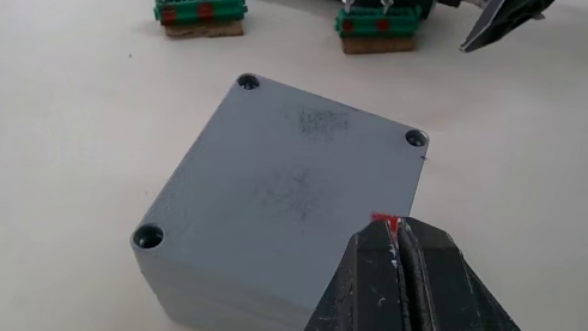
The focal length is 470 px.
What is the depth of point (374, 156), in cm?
14.9
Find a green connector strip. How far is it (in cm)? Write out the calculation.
Pixel: (222, 5)
Endpoints: (155, 12), (244, 2)
Size in pixels = √((244 - 155)² + (12 - 2)²) = 90 px
True size ≈ 4.4 cm
Depth = focal length × true size / size in pixels = 470 × 4.4 / 90 = 23.0 cm
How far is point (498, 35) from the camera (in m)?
0.221
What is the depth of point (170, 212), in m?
0.124
